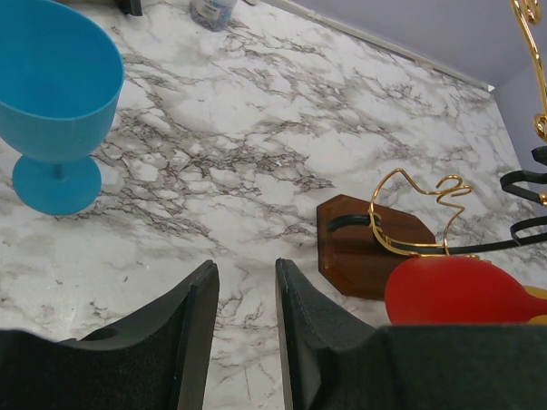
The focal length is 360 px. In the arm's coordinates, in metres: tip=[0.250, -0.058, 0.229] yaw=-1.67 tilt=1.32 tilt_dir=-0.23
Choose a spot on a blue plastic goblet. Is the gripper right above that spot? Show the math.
Blue plastic goblet: at (47, 68)
Going straight down, the gripper lands at: (148, 328)
Offset right in the picture ≈ -0.111 m
Offset up in the picture ≈ 0.156 m
Picture right, in the arm's axes = (cos(yaw), sin(yaw)) = (cos(-1.67), sin(-1.67)) = (-0.099, -0.995)
Picture up, in the arm's axes = (-sin(yaw), cos(yaw)) = (0.995, -0.099)
Move = offset right × picture right + offset up × picture up = -0.111 × (-0.099, -0.995) + 0.156 × (0.995, -0.099) = (0.166, 0.095) m
New position = tip + move = (0.250, -0.058) + (0.166, 0.095) = (0.416, 0.037) m
Length of the move = √(0.166² + 0.095²) = 0.191 m
Lined up (within 0.02 m)? 0.191 ≥ 0.02, so no
